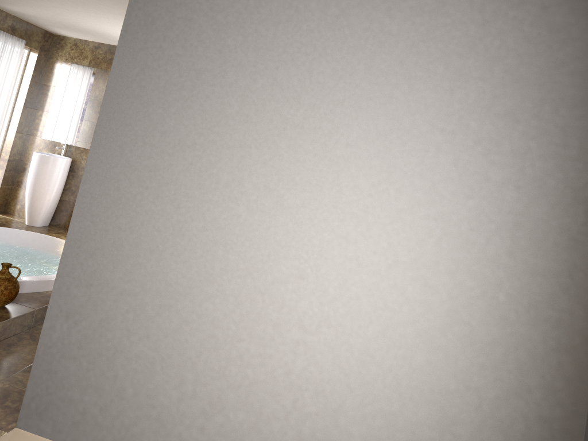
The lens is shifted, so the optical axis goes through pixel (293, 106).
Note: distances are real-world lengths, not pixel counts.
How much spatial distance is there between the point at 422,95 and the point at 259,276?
1.08 m

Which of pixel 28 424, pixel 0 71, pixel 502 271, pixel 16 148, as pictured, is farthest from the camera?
pixel 16 148

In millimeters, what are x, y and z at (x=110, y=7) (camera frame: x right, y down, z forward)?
(-1718, -923, 4646)

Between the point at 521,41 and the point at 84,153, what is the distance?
231 inches

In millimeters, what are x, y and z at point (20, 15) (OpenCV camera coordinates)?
(-3319, -1108, 6032)

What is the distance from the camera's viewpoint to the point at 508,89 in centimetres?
214

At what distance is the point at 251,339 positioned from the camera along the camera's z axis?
7.08 ft

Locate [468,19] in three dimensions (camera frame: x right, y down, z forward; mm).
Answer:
(778, -387, 2217)

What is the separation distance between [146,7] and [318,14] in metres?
0.87

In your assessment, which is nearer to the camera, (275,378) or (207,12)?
(275,378)

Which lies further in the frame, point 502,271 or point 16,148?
point 16,148

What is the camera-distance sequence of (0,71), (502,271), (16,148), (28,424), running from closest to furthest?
(502,271) < (28,424) < (0,71) < (16,148)

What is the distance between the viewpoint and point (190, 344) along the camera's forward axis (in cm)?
220

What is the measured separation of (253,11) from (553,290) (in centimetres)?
177

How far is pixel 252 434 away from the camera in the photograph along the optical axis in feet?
6.88

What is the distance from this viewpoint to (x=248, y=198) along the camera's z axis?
2255 mm

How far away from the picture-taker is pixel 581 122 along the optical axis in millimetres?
2074

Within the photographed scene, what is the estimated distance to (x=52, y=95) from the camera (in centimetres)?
678

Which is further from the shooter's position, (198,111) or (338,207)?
(198,111)

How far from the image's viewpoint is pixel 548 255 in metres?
2.02

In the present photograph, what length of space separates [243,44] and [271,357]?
4.60 feet

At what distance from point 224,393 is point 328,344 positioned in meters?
0.51

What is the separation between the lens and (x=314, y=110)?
2.27 m
